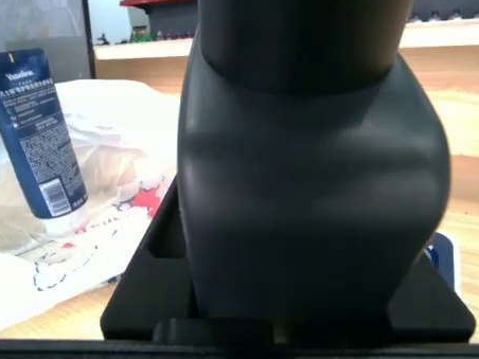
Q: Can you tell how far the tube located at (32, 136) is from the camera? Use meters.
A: about 0.330 meters
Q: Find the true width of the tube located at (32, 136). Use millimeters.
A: about 64 millimeters
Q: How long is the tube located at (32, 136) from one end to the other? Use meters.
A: about 0.167 meters
